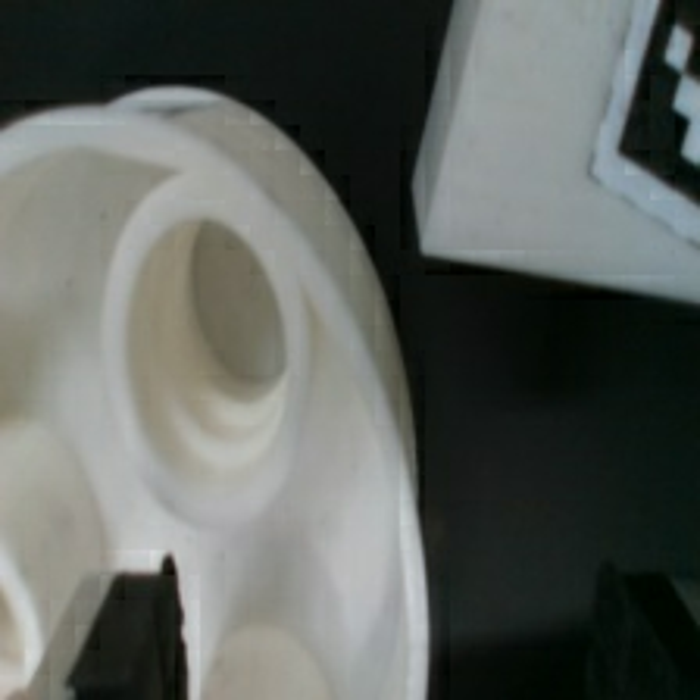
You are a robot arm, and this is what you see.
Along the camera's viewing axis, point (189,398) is 9.2 cm out.
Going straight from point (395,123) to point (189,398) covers 4.9 cm.
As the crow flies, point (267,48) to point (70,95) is 4.1 cm.
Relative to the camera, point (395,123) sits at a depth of 9.8 cm.
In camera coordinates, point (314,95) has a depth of 9.8 cm.
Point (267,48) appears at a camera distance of 9.7 cm.
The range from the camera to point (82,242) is 9.7 cm.
